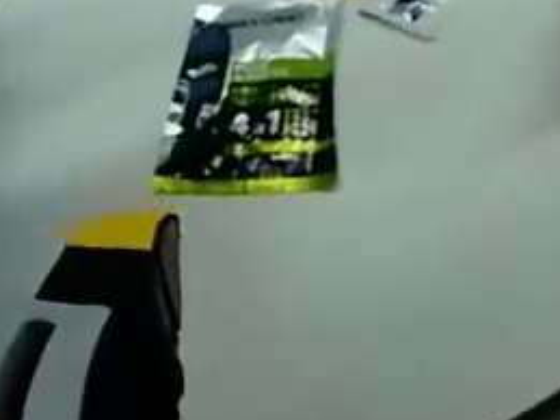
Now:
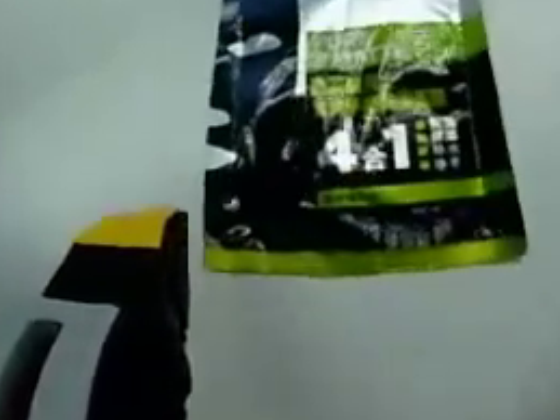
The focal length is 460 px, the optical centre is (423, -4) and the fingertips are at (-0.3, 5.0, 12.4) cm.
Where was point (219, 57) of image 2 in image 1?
[179, 81]
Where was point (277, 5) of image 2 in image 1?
[218, 50]
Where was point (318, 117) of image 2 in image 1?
[233, 108]
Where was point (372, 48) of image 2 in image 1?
[269, 73]
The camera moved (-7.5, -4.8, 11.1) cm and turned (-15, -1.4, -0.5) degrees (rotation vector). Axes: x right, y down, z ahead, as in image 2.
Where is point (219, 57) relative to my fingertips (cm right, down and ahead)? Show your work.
In image 1: (179, 81)
Lens distortion: too large to triangulate
Depth ~ 18.6 cm
Right of the camera ~ -8.9 cm
Down from the camera ~ 2.7 cm
From the fingertips = (right, down, depth) - fingertips = (-8.9, 2.7, 18.6) - (-0.3, 5.0, 12.4) = (-8.6, -2.3, 6.2) cm
Between the fingers? no
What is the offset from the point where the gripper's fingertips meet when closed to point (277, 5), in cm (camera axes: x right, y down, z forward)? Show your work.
In image 1: (218, 50)
Lens distortion: too large to triangulate
Depth ~ 19.8 cm
Right of the camera ~ -6.5 cm
Down from the camera ~ 0.4 cm
From the fingertips = (right, down, depth) - fingertips = (-6.5, 0.4, 19.8) - (-0.3, 5.0, 12.4) = (-6.2, -4.6, 7.4) cm
Between the fingers? no
